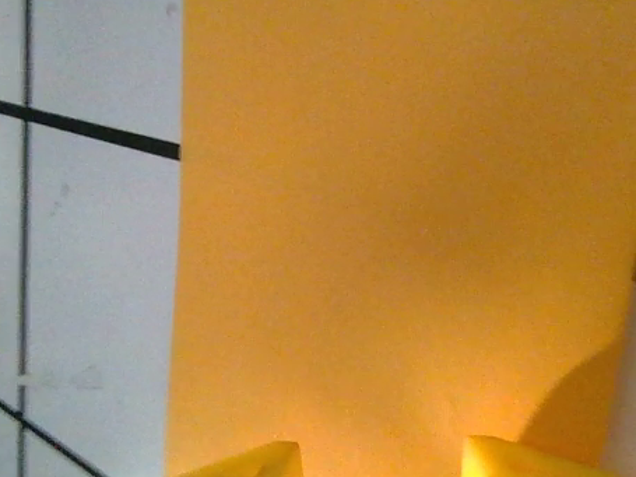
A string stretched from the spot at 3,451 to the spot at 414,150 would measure 0.19 meters.
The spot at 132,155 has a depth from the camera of 0.14 meters.
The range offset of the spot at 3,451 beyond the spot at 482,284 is 0.11 meters.
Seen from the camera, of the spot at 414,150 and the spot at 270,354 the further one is the spot at 270,354.
